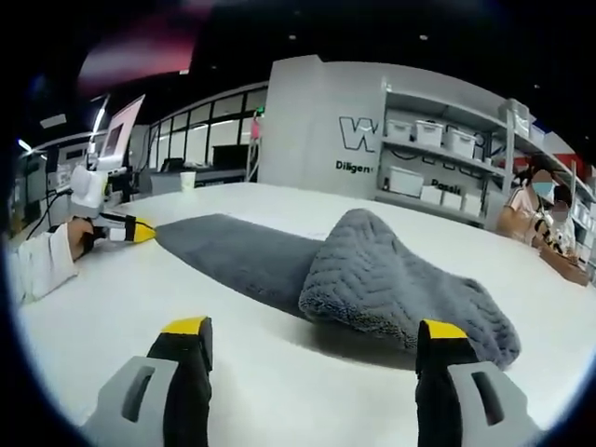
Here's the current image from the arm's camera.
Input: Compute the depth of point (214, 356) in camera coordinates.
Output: around 0.12 metres
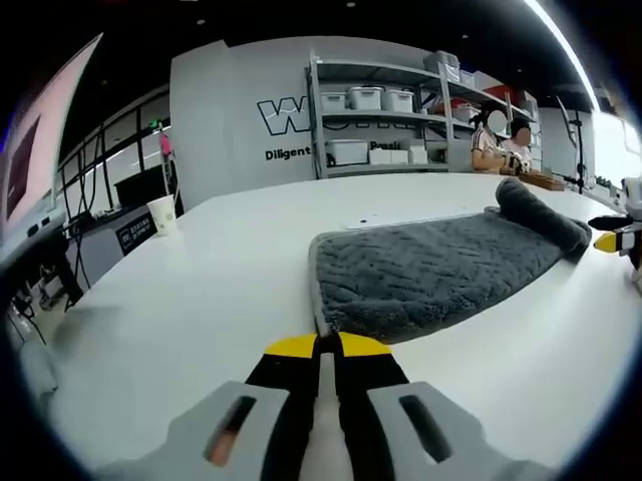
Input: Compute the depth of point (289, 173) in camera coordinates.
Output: around 2.46 metres
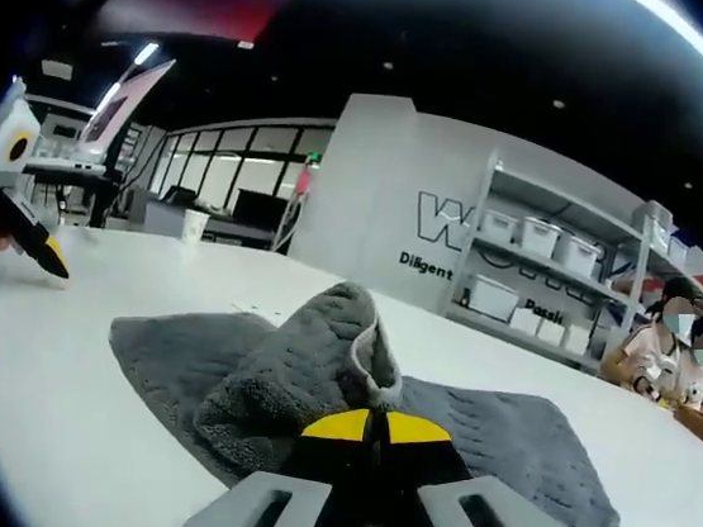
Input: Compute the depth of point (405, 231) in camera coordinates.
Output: around 2.58 metres
